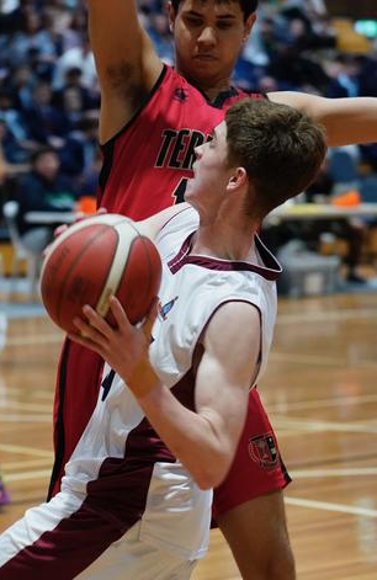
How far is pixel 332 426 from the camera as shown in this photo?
29.3 ft

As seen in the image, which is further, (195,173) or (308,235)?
(308,235)

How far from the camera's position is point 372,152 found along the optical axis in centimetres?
2242

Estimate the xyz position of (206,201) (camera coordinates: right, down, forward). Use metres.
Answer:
(0.03, -0.16, 3.05)

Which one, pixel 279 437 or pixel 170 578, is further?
pixel 279 437

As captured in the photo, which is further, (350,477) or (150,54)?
(350,477)

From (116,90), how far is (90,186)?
14.0 m

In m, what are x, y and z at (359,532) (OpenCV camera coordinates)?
(0.64, 0.91, 6.33)

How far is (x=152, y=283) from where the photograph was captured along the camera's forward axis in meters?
2.70

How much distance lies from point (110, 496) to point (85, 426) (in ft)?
0.97

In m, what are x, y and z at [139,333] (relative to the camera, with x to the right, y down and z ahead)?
(-0.08, 0.07, 2.66)

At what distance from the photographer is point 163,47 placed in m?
22.6

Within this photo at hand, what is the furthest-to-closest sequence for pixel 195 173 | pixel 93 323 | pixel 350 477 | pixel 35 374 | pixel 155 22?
pixel 155 22 → pixel 35 374 → pixel 350 477 → pixel 195 173 → pixel 93 323

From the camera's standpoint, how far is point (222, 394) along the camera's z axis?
2.79 m

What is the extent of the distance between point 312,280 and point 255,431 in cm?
1376

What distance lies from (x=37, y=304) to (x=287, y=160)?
42.6 ft

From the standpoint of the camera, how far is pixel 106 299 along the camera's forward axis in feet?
8.56

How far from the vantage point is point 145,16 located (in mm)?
22774

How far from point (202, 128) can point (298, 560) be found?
2.66 m

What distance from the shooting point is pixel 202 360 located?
9.40 ft

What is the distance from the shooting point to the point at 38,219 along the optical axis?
15331mm

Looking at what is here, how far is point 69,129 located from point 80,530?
625 inches

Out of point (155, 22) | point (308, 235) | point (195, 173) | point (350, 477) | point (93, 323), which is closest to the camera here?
point (93, 323)
